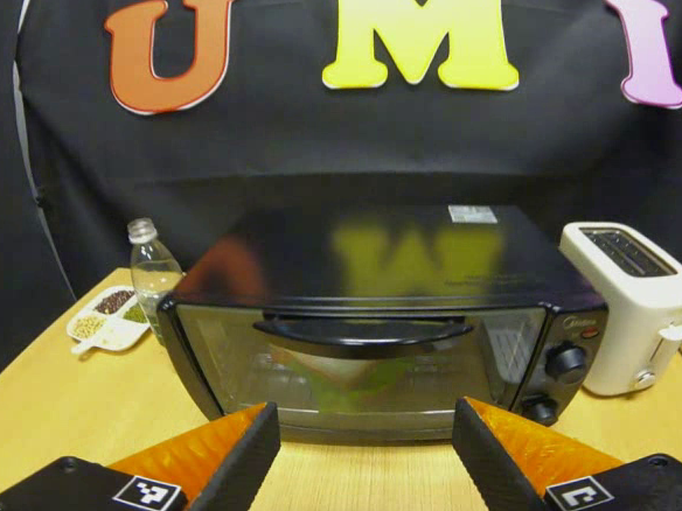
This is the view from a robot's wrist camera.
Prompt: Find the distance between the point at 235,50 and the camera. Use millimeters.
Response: 566 millimeters.

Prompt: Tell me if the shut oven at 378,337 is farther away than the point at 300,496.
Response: No.

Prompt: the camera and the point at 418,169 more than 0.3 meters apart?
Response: Yes.

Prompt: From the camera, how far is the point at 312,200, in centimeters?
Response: 66.5 centimeters.

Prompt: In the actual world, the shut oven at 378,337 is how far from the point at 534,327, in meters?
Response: 0.104 meters.

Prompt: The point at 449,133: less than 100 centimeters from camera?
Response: Yes.

